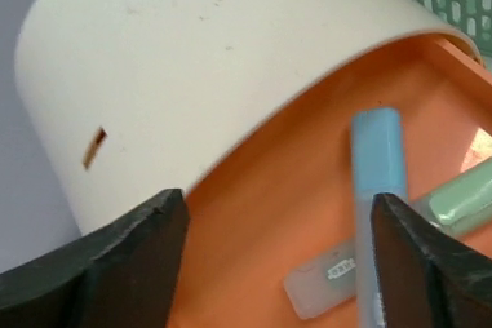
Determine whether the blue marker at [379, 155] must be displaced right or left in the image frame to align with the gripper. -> left
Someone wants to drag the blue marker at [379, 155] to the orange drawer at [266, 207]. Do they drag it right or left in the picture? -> left
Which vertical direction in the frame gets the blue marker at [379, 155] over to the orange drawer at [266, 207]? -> down
